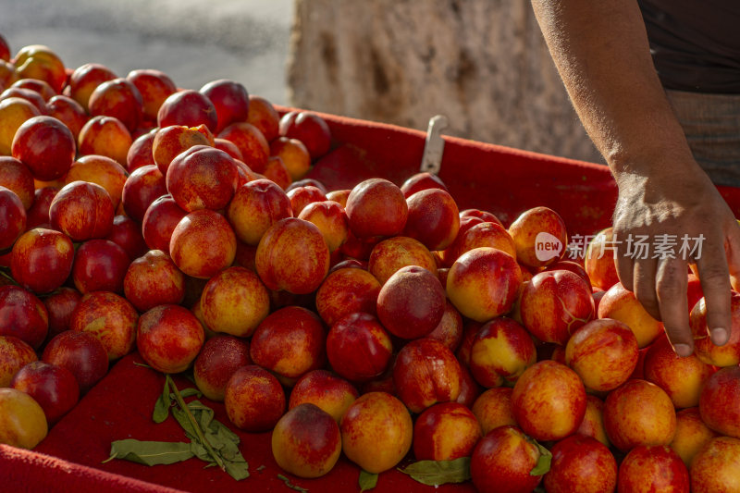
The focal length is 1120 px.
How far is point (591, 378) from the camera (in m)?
0.940
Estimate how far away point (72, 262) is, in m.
1.052
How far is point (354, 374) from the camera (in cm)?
96.1
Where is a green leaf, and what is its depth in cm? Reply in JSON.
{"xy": [150, 451], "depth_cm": 92.6}
